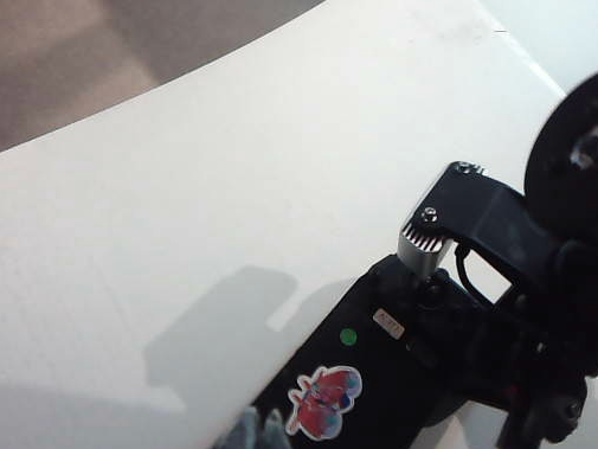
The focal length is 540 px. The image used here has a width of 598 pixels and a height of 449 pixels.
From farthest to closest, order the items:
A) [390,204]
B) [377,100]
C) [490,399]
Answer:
1. [377,100]
2. [390,204]
3. [490,399]

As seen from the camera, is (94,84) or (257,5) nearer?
(94,84)

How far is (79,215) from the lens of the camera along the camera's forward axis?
32.8 centimetres

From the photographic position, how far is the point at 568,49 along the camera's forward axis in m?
1.07

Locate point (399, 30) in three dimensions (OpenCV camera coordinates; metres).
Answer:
(0.090, -0.174, 0.478)

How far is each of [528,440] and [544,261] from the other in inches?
3.19

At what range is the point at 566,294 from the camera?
24.2cm

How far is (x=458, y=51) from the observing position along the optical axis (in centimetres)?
48.7

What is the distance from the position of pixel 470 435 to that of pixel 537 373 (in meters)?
0.10

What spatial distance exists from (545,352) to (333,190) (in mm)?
179

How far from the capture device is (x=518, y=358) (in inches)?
10.97

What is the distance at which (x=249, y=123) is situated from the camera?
391 millimetres

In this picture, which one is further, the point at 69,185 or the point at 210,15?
the point at 210,15

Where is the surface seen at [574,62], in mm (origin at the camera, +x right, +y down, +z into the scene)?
(549, -323, 1060)

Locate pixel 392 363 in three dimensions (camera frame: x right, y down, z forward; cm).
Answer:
(5.4, 8.0, 30.9)

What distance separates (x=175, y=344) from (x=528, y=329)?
0.624 feet

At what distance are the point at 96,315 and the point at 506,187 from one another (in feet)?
0.76

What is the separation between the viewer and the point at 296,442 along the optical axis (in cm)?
27.6

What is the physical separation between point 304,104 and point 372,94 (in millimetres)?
62

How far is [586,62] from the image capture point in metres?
1.04

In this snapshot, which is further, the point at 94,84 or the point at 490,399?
the point at 94,84

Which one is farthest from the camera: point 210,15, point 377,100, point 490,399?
point 210,15

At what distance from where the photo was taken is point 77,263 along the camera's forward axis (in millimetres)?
315
